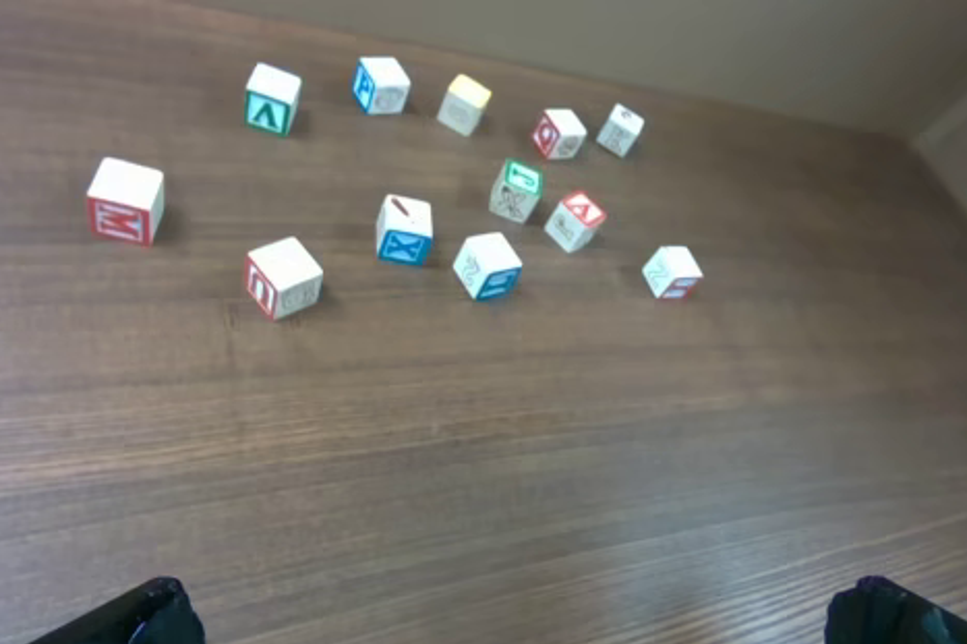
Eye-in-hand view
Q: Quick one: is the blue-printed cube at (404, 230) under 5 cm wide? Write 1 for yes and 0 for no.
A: 1
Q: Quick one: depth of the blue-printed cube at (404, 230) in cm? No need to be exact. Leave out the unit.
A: 42
